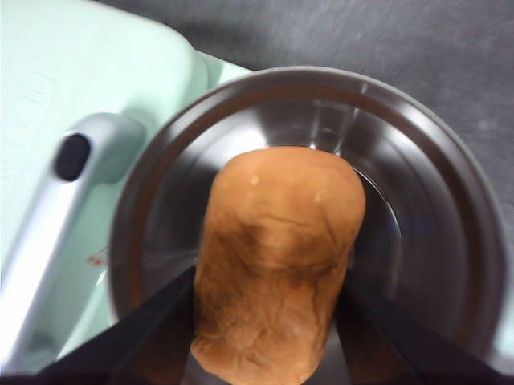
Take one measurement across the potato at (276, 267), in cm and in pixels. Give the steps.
Actual span ≈ 4.3 cm
Edge pixels: (200, 249), (342, 283)
Span in pixels = √((342 − 200)² + (283 − 249)²) = 146 px
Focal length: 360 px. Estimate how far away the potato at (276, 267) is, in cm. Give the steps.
Depth = focal length × actual span ÷ span in pixels = 360 × 4.3 ÷ 146 = 10.6 cm
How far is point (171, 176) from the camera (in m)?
0.163
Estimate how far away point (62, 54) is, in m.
0.210
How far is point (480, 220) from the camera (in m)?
0.137
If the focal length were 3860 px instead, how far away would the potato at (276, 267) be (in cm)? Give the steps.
Depth = focal length × actual span ÷ span in pixels = 3860 × 4.3 ÷ 146 = 113.7 cm
